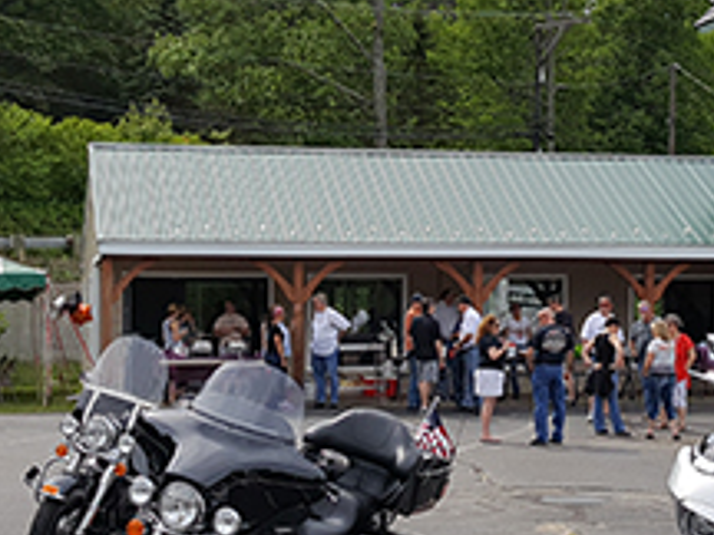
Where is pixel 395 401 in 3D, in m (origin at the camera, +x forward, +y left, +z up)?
(23.44, -0.58, -2.00)

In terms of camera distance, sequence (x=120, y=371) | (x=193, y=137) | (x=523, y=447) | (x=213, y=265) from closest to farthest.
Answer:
(x=120, y=371), (x=523, y=447), (x=213, y=265), (x=193, y=137)

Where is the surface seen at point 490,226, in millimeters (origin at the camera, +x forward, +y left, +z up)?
(24450, -2097, 644)

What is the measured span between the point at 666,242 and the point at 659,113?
2652 cm

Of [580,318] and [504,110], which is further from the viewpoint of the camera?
[504,110]

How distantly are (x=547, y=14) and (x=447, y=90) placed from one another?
4807 mm

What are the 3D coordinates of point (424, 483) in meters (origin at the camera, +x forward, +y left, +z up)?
(7.52, -0.33, -1.04)

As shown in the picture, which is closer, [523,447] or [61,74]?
[523,447]

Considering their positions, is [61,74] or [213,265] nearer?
[213,265]

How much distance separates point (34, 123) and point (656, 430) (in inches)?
1168

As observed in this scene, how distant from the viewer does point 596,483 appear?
45.4 ft

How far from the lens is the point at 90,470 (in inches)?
370

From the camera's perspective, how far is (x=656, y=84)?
49709mm

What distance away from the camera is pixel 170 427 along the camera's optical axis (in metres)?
6.50

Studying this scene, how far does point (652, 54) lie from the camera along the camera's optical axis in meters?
49.6

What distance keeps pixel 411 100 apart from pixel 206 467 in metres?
42.6

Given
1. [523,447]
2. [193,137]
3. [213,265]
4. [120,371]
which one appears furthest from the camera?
[193,137]

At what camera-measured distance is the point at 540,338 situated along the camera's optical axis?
17359 millimetres

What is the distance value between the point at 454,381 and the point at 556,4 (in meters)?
25.4

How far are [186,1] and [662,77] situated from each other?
15432 mm

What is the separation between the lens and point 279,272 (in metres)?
24.1

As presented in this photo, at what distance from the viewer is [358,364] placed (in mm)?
25431

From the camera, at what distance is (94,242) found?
24.9m
